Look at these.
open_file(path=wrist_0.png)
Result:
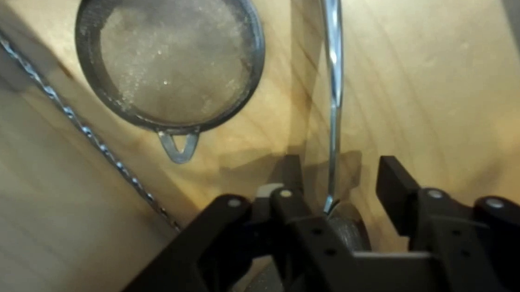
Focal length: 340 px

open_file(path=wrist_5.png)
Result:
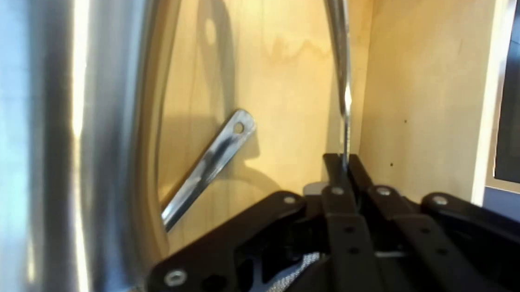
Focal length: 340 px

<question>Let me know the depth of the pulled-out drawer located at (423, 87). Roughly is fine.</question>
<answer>20 centimetres</answer>
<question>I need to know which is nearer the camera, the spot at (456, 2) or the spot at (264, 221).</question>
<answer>The spot at (264, 221)</answer>
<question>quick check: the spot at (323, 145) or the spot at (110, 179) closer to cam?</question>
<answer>The spot at (110, 179)</answer>
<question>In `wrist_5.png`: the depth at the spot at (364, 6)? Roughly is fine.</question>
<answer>23 centimetres</answer>
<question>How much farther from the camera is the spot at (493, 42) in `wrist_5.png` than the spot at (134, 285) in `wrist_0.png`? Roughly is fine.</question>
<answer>8 centimetres</answer>
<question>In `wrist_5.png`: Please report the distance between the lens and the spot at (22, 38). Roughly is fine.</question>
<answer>8 centimetres</answer>
